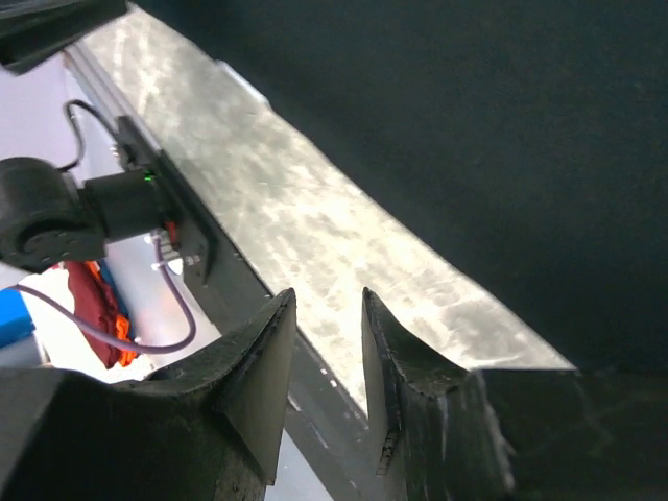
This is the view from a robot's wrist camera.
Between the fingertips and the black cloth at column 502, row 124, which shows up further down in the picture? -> The fingertips.
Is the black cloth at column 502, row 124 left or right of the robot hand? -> Right.
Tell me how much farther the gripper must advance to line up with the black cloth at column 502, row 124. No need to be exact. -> 4 centimeters.
